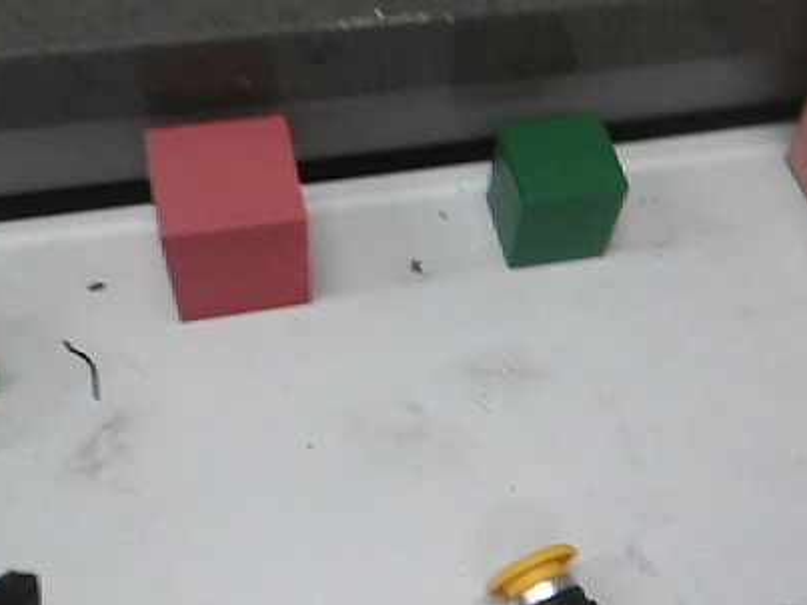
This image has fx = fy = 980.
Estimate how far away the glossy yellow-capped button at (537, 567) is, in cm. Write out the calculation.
Actual span ≈ 3.7 cm
Opposite edges: (487, 590), (577, 551)
Span in pixels = √((577 - 487)² + (590 - 551)²) = 98 px
Distance from the camera = focal length × actual span / span in pixels = 980 × 3.7 / 98 = 37.0 cm
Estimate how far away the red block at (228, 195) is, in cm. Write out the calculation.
Actual span ≈ 8.0 cm
Opposite edges: (217, 123), (246, 311)
Span in pixels = √((246 - 217)² + (311 - 123)²) = 190 px
Distance from the camera = focal length × actual span / span in pixels = 980 × 8.0 / 190 = 41.3 cm
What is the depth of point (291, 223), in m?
0.40
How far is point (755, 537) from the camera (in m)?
0.41
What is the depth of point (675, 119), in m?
0.51
